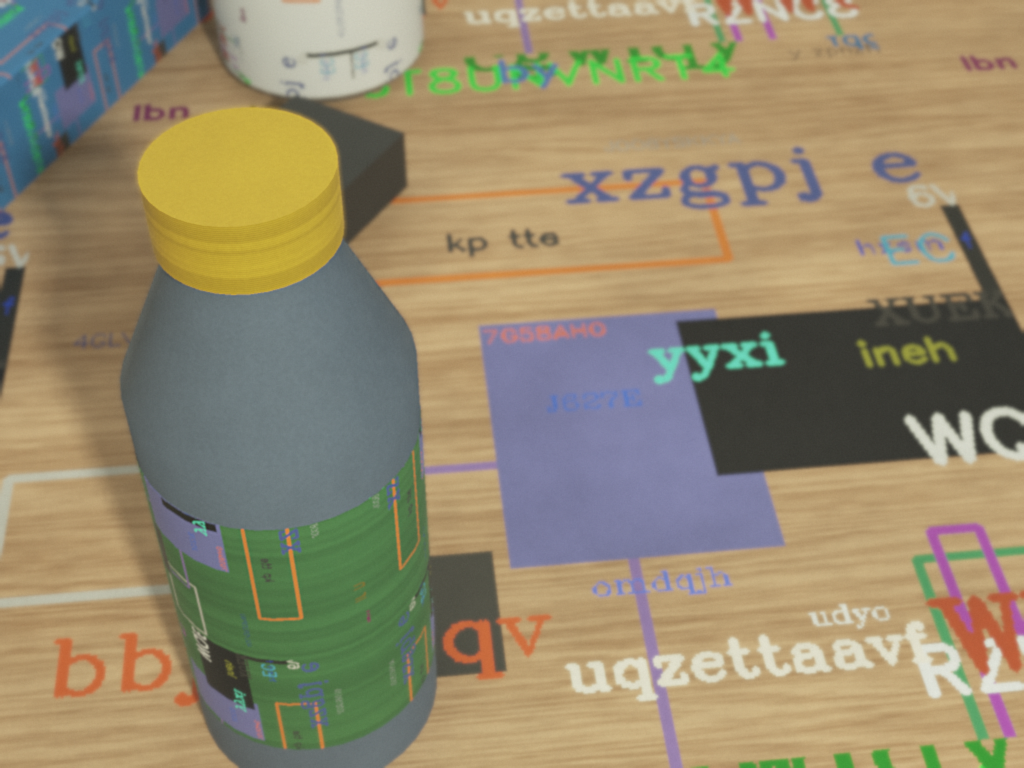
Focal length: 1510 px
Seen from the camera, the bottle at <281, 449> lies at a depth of 0.24 m.
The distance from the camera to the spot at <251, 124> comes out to 0.23 m.
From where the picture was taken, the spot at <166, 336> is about 0.24 m away.
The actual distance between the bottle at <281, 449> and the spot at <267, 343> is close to 0.02 m.
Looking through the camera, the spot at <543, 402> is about 0.39 m away.
